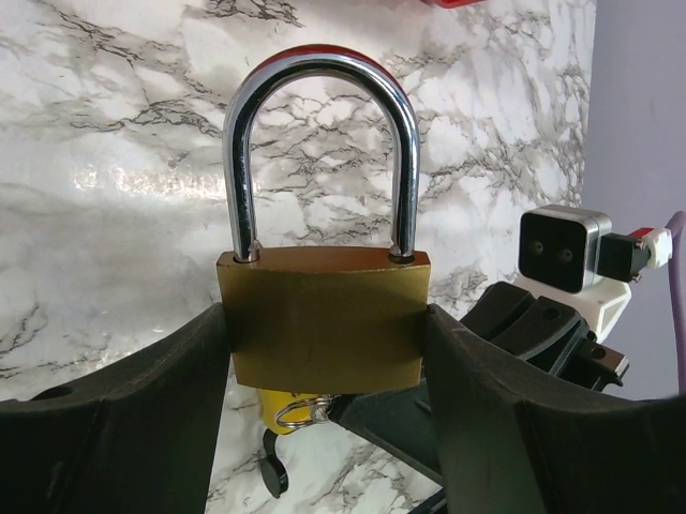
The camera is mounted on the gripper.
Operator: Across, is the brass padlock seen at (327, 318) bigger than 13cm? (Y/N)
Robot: N.
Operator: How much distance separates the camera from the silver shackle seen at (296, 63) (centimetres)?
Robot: 10.7cm.
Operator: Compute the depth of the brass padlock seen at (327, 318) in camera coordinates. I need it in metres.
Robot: 0.133m.
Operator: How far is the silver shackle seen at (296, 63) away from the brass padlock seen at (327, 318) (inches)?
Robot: 2.9in.
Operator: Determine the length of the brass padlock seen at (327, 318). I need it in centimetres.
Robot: 10.7cm.
